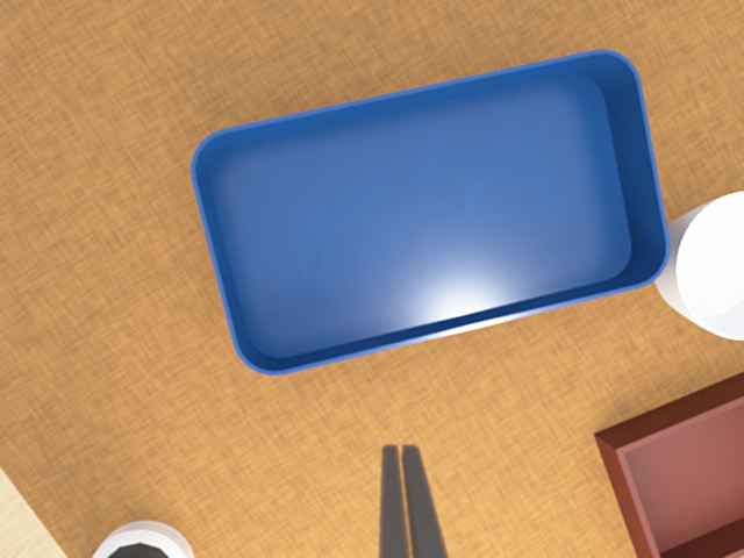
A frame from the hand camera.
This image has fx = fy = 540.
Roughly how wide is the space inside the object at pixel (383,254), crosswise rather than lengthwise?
19.5 cm.
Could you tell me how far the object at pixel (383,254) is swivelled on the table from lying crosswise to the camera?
13 deg.
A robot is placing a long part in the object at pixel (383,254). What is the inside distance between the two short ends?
37.0 cm.
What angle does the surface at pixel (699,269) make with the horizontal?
0 deg.
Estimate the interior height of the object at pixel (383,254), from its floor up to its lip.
5.3 cm.
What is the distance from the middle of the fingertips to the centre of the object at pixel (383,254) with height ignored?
10.5 cm.
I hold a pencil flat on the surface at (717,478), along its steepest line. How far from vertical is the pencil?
90 deg.
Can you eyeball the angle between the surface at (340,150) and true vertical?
90 deg.
